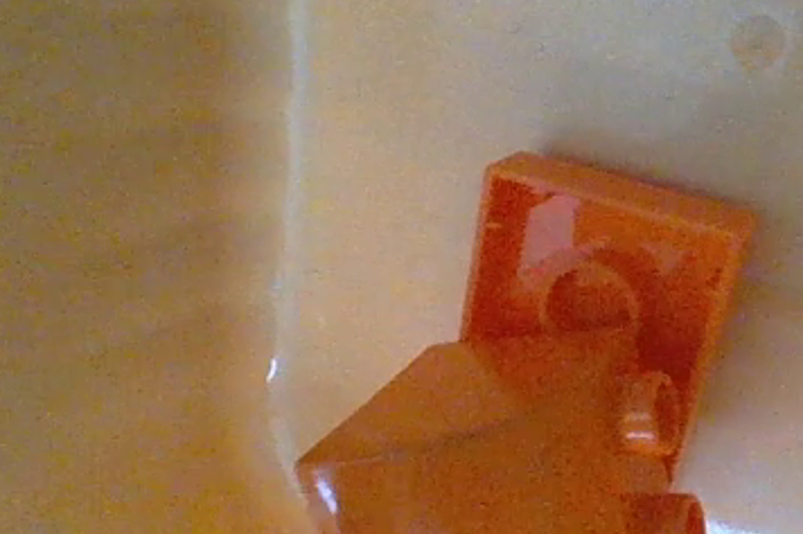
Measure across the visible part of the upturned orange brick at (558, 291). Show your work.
Actual size ≈ 3.2 cm
Edges: (473, 264), (715, 342)
Apparent size = √((715 − 473)² + (342 − 264)²) = 254 px
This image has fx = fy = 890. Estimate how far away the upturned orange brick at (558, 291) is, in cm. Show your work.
Depth = focal length × actual size ÷ apparent size = 890 × 3.2 ÷ 254 = 11.2 cm
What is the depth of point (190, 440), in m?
0.14
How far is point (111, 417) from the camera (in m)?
0.13
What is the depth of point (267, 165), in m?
0.13
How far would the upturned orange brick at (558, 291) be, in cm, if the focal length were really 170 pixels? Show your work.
Depth = focal length × actual size ÷ apparent size = 170 × 3.2 ÷ 254 = 2.1 cm
